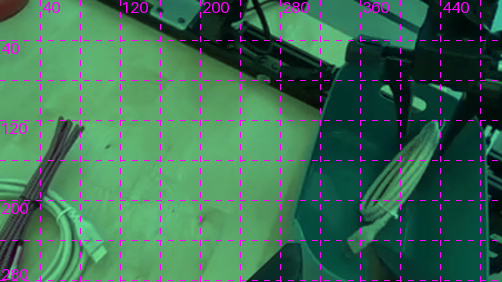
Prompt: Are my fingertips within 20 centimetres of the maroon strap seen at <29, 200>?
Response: no

